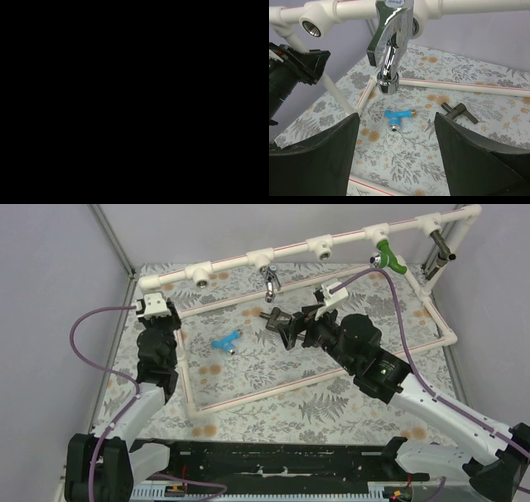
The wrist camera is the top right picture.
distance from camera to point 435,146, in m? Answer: About 0.47 meters from the camera.
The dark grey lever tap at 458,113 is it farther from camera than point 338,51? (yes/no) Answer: No.
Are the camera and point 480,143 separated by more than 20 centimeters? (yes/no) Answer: No.
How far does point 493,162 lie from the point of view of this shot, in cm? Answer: Approximately 6 centimeters.
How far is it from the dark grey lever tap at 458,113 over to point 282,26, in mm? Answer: Best guess: 477 millimeters.
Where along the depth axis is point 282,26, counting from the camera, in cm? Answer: Its depth is about 28 centimeters.
